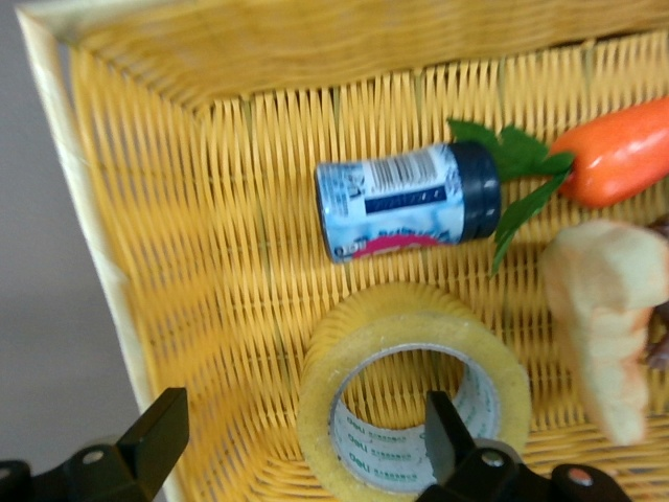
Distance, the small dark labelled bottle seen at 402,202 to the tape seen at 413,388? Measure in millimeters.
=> Around 123 millimeters.
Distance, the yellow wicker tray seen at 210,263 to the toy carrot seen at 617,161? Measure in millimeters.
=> Around 201 millimeters.
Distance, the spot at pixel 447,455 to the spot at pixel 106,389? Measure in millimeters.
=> Around 212 millimeters.
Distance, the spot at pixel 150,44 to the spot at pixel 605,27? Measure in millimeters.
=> Around 206 millimeters.
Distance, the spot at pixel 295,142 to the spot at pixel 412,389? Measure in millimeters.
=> Around 156 millimeters.
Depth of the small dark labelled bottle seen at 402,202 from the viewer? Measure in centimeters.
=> Around 17.2 centimeters.
